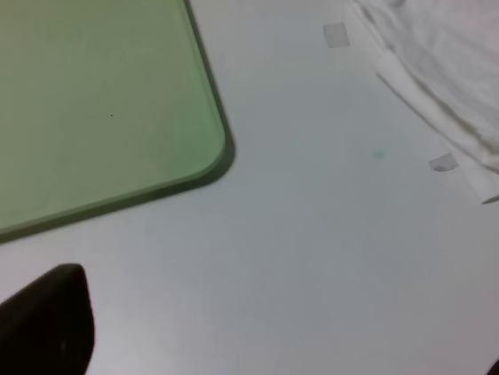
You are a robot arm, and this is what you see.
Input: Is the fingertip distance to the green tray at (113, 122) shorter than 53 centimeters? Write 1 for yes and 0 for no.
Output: 1
